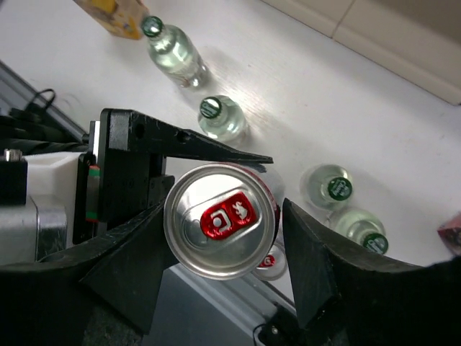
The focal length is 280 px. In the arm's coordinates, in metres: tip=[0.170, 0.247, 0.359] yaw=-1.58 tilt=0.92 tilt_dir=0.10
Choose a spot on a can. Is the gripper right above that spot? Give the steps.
Can: pixel (221, 216)
Going straight down, the gripper lands at: (226, 206)
Gap right in the picture ~ 0.002 m
Gap up in the picture ~ -0.003 m
Picture right, in the arm's axes = (cos(yaw), sin(yaw)) = (cos(-1.58), sin(-1.58)) = (-0.009, -1.000)
Picture up, in the arm's axes = (-sin(yaw), cos(yaw)) = (1.000, -0.009)
Move = gap right * picture right + gap up * picture up = 0.002 * (-0.009, -1.000) + (-0.003) * (1.000, -0.009) = (-0.003, -0.002) m
New position = tip + move = (0.170, 0.247) + (-0.003, -0.002) = (0.167, 0.245) m
Length of the move = sqrt((-0.003)**2 + (-0.002)**2) = 0.004 m
Lined up (within 0.02 m)? 0.004 < 0.02, so yes
